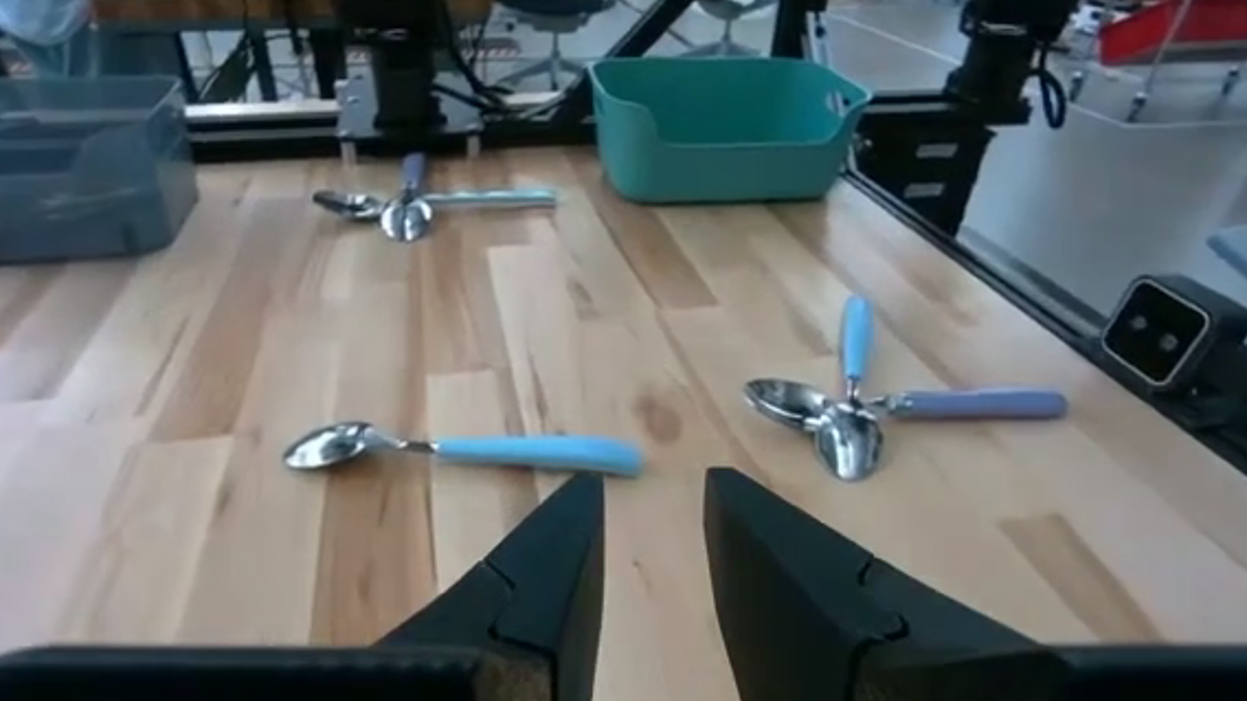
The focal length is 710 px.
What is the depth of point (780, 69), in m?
0.617
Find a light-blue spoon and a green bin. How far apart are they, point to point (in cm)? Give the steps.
Light-blue spoon: pixel (464, 444), depth ~ 31.4 cm
Green bin: pixel (725, 119), depth ~ 63.7 cm
Offset across the image ~ 31.4 cm
Depth offset = 63.7 - 31.4 = 32.3 cm
Total distance = sqrt(offset across the image**2 + depth offset**2) = sqrt(31.4**2 + 32.3**2) = 45.0 cm
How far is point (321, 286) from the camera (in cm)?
44.2
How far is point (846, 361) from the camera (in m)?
0.380
